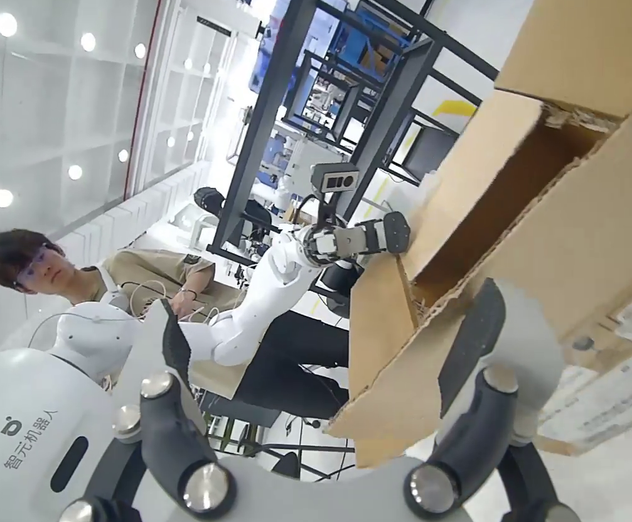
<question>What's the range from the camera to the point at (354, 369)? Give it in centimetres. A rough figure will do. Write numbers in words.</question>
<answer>forty-one centimetres</answer>
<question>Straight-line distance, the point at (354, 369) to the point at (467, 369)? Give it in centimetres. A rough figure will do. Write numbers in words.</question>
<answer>thirty-five centimetres</answer>
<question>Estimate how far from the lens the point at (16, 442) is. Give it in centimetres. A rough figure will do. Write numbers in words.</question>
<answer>thirty-four centimetres</answer>
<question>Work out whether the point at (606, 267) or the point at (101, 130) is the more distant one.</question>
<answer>the point at (101, 130)</answer>
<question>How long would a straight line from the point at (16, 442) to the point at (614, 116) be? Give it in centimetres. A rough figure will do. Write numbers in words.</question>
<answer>sixty-four centimetres</answer>
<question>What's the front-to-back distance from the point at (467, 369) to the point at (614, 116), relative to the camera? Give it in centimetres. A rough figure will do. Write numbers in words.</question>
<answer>ten centimetres</answer>
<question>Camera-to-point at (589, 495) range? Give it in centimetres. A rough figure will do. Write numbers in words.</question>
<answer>twenty-three centimetres</answer>
